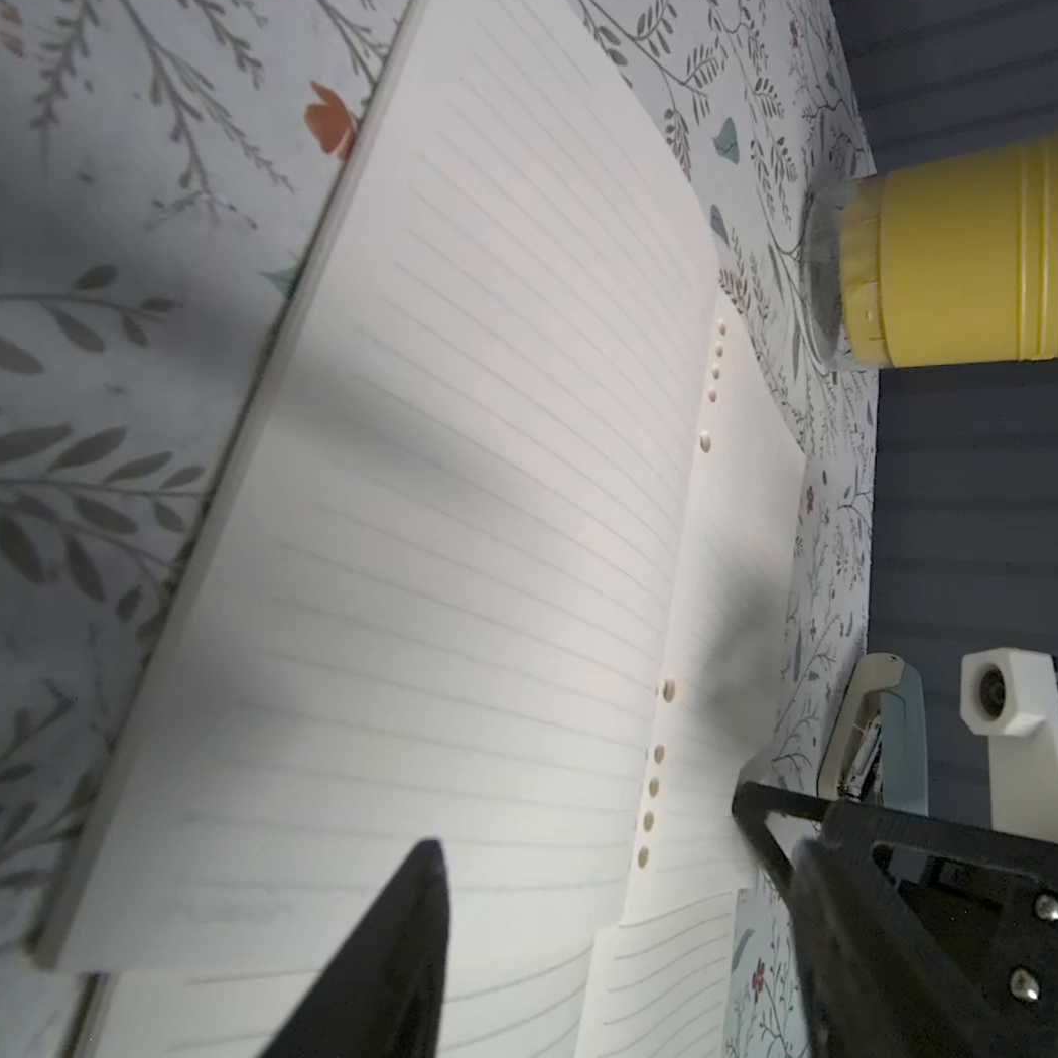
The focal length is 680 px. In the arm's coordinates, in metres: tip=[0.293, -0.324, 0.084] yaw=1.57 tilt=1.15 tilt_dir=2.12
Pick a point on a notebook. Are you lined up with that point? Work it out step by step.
Notebook: pixel (468, 647)
Going straight down, the gripper lands at: (323, 793)
Gap right in the image ≈ 0.033 m
Gap up in the image ≈ 0.020 m
Image right, in the arm's axes = (cos(yaw), sin(yaw)) = (cos(1.57), sin(1.57)) = (0.001, 1.000)
Image up, in the arm's axes = (-sin(yaw), cos(yaw)) = (-1.000, 0.001)
Move = gap right × image right + gap up × image up = 0.033 × (0.001, 1.000) + 0.020 × (-1.000, 0.001) = (-0.020, 0.033) m
Target = tip + move = (0.293, -0.324) + (-0.020, 0.033) = (0.273, -0.291) m
Distance to move = √((-0.020)² + 0.033²) = 0.039 m
Lined up (within 0.02 m)? 0.039 ≥ 0.02, so no
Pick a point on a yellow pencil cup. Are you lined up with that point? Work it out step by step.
Yellow pencil cup: pixel (977, 239)
Going straight down, the gripper lands at: (323, 793)
Gap right in the image ≈ 0.314 m
Gap up in the image ≈ 0.181 m
Image right, in the arm's axes = (cos(yaw), sin(yaw)) = (cos(1.57), sin(1.57)) = (0.001, 1.000)
Image up, in the arm's axes = (-sin(yaw), cos(yaw)) = (-1.000, 0.001)
Move = gap right × image right + gap up × image up = 0.314 × (0.001, 1.000) + 0.181 × (-1.000, 0.001) = (-0.181, 0.314) m
Target = tip + move = (0.293, -0.324) + (-0.181, 0.314) = (0.112, -0.010) m
Distance to move = √((-0.181)² + 0.314²) = 0.362 m
Lined up (within 0.02 m)? 0.362 ≥ 0.02, so no
